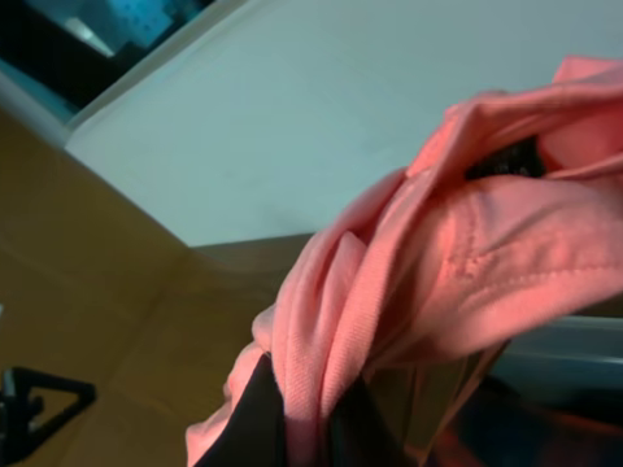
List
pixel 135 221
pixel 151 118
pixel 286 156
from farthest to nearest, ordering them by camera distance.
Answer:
pixel 135 221, pixel 151 118, pixel 286 156

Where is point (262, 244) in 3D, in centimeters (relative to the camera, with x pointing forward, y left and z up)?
(83.5, 9.6, -2.2)

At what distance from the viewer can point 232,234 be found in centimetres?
88.1

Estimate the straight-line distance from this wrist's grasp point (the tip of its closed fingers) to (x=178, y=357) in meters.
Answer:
0.74

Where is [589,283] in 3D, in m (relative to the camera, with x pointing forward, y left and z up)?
(0.093, -0.062, -0.011)

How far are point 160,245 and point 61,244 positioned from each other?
8.24 inches

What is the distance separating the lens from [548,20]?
13.30 inches

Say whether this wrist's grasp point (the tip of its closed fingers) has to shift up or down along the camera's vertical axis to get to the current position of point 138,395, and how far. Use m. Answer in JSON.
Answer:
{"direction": "down", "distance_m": 0.263}

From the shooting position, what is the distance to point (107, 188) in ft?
3.01

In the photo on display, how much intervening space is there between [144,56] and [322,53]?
0.33m

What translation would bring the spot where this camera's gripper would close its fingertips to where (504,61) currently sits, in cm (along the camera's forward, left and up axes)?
(28.3, -17.4, 18.9)

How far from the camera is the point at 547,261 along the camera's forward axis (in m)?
0.09

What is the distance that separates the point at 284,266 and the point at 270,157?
20.8 cm

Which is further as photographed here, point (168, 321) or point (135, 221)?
point (135, 221)

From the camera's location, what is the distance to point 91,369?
850 millimetres

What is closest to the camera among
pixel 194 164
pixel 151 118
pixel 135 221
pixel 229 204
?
pixel 151 118

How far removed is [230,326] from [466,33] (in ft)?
1.87

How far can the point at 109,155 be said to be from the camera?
81.3 cm

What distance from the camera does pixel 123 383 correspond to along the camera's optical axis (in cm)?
82.8

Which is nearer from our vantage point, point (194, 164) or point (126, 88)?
point (126, 88)

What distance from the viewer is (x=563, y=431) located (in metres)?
0.27

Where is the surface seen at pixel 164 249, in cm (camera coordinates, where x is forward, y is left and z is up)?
(99.5, 34.9, -3.8)

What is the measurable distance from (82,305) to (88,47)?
0.50 metres

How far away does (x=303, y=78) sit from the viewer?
48.0 centimetres

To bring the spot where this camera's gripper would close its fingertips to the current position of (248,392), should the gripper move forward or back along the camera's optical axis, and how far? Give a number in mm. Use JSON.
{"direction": "back", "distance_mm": 22}

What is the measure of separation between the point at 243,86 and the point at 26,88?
546 mm

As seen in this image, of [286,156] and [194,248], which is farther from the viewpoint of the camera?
[194,248]
